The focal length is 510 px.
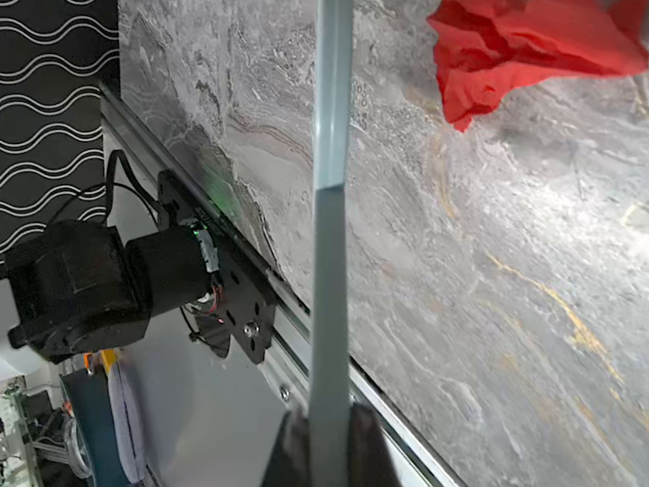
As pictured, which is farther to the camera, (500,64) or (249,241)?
(249,241)

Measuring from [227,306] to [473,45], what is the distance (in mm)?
312

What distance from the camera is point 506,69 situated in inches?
7.19

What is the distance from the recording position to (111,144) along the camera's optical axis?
0.632 meters

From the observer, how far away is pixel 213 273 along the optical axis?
435 millimetres

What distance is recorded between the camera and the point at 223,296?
1.446 ft

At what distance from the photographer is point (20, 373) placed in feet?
1.180

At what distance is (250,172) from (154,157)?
196mm

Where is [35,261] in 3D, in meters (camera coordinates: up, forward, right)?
(-0.009, 0.364, -0.203)

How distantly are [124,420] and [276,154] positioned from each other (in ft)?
1.823

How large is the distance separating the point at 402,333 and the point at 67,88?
1.702ft

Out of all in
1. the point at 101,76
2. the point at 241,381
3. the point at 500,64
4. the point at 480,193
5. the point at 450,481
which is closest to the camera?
the point at 500,64

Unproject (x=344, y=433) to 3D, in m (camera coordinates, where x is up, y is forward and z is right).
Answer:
(-0.029, 0.092, 0.003)

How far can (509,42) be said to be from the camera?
0.180 meters

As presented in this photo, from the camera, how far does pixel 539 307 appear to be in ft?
0.716

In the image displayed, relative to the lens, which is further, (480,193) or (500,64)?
(480,193)

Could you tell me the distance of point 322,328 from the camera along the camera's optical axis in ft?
0.345

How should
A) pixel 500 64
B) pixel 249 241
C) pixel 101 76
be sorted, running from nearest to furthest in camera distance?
pixel 500 64 → pixel 249 241 → pixel 101 76

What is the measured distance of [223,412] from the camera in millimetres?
522

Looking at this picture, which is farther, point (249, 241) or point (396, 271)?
point (249, 241)

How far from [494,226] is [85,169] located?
597 millimetres

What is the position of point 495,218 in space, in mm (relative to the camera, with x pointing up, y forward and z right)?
(11, 221, 75)

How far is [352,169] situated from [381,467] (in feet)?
0.709
